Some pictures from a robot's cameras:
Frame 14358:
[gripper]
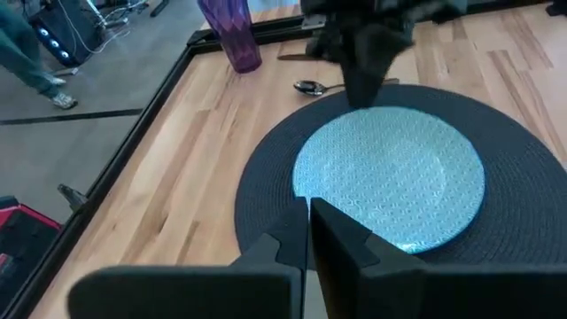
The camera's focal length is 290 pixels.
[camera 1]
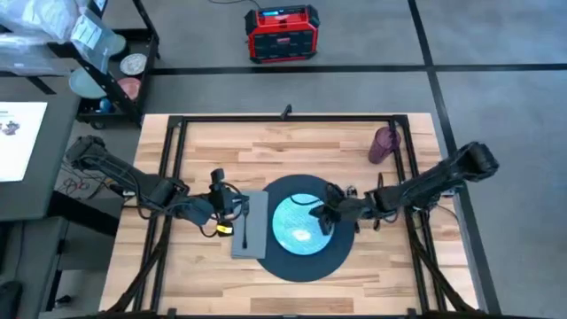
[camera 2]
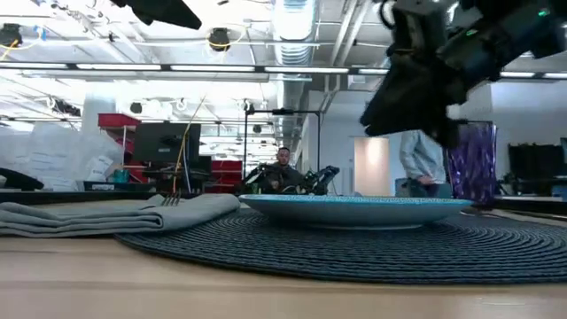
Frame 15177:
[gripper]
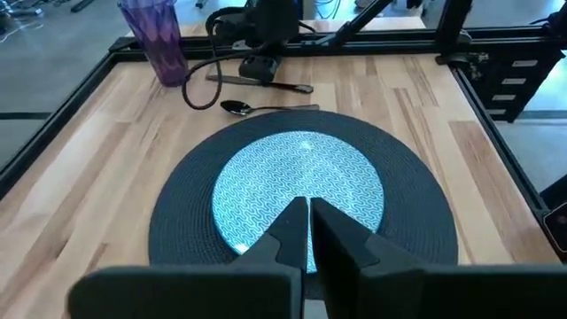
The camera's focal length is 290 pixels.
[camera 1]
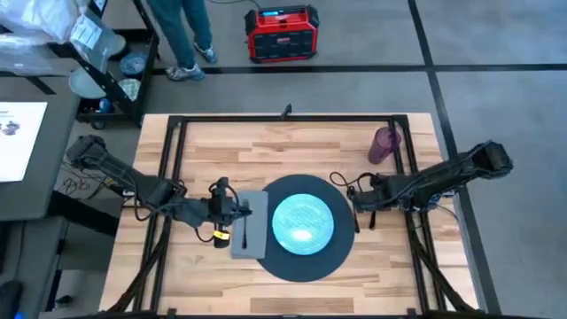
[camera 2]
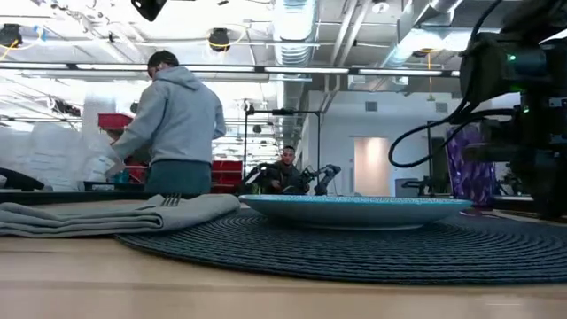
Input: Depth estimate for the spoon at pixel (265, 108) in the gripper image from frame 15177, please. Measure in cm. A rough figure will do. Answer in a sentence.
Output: The range from the camera to the spoon at pixel (265, 108) in the gripper image from frame 15177 is 52 centimeters.
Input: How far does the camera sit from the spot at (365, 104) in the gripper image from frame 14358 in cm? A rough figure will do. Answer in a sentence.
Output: The range from the camera to the spot at (365, 104) in the gripper image from frame 14358 is 31 centimeters.
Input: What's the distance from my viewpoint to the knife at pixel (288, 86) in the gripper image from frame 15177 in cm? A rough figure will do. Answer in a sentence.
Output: From the lens, the knife at pixel (288, 86) in the gripper image from frame 15177 is about 56 centimeters away.
